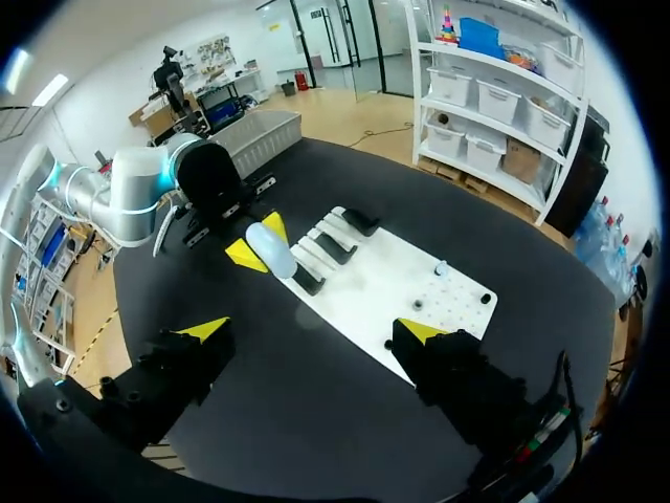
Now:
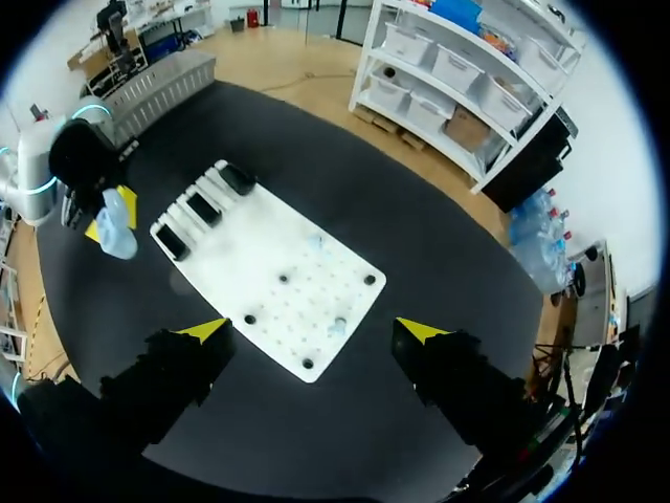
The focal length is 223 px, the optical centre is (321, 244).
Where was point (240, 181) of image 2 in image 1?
[363, 224]
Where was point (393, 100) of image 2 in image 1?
[451, 146]
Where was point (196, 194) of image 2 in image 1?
[323, 234]
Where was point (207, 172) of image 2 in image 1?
[326, 217]
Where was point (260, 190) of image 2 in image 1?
[381, 231]
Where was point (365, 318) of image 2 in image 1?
[486, 332]
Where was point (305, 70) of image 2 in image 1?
[363, 129]
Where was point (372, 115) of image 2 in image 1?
[435, 165]
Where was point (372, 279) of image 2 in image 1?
[487, 297]
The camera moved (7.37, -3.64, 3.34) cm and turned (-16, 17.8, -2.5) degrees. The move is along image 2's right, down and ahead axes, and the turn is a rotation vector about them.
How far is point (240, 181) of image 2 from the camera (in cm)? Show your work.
In image 1: (363, 224)
Lens distortion: too large to triangulate
Estimated depth ≈ 26.4 cm
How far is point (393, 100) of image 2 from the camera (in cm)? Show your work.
In image 1: (451, 146)
Lens distortion: too large to triangulate
Estimated depth ≈ 123.1 cm
